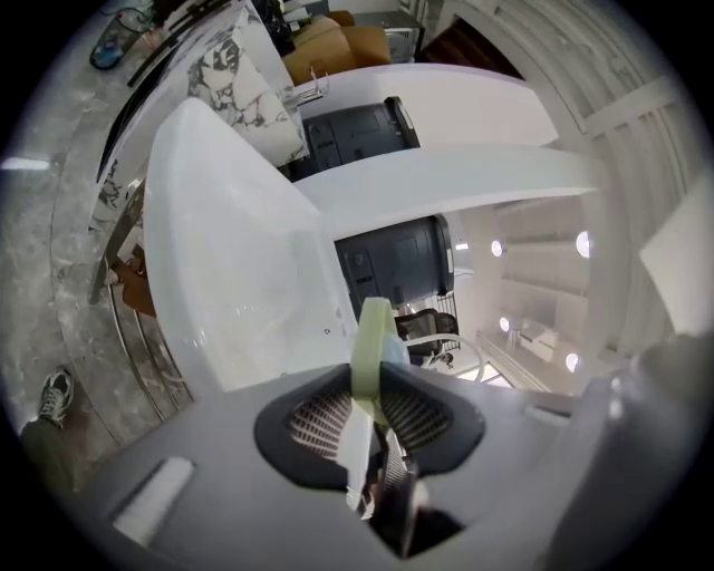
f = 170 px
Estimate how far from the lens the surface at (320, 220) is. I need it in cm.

It's 48.6 centimeters away.

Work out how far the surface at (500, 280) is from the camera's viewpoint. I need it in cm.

Its depth is about 492.5 centimeters.

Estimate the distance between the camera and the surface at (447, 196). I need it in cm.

Its depth is about 48.6 centimeters.

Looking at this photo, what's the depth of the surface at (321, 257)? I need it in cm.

It's 45.1 centimeters away.

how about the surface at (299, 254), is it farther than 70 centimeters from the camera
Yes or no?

no

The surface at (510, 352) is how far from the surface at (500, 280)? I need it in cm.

Best guess: 262.4 centimeters.

